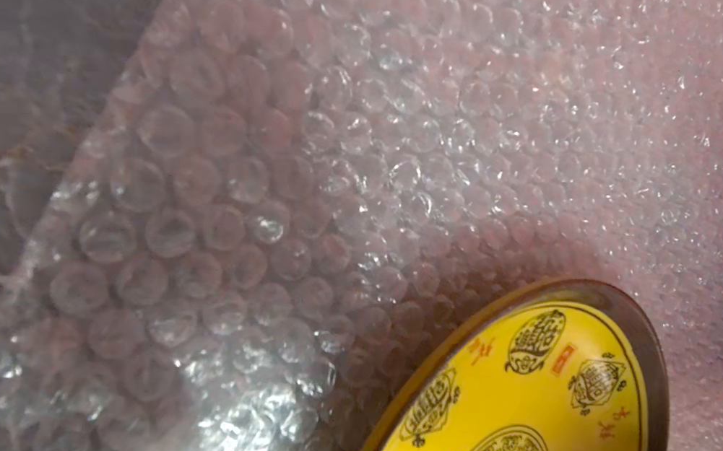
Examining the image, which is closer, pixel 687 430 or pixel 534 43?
pixel 534 43

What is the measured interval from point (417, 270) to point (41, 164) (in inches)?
3.58

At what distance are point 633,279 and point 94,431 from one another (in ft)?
0.615

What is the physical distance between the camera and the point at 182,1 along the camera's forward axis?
0.295 ft

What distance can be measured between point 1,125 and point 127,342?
44 millimetres

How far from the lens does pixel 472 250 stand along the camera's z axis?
145 millimetres

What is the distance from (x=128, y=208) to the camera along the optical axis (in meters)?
0.091

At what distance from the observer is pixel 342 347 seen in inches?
4.91

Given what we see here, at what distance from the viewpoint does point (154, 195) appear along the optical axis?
94mm

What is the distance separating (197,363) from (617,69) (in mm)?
155

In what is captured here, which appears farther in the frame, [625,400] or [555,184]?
[625,400]

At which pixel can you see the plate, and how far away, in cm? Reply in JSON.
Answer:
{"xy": [534, 422], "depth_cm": 17.0}

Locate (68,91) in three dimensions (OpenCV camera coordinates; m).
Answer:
(-0.052, -0.022, 0.083)

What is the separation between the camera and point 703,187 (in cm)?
21.1

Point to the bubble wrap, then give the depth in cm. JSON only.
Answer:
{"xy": [436, 40], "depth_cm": 12.3}

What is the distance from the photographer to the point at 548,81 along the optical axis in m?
0.146

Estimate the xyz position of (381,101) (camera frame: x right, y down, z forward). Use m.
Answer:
(0.005, -0.028, 0.118)

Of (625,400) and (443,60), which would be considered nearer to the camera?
(443,60)

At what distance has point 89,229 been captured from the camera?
8.8 centimetres
